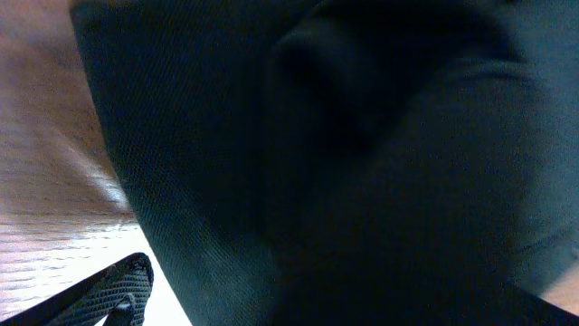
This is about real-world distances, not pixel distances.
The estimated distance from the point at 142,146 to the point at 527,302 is 10.7 cm.
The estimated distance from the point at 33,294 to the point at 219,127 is 8.5 cm.
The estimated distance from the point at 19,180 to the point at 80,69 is 3.8 cm.
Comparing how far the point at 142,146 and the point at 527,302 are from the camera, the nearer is the point at 527,302.
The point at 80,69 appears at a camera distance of 8.3 cm.
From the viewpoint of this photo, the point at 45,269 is 9.8 cm away.
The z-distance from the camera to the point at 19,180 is 8.6 cm.
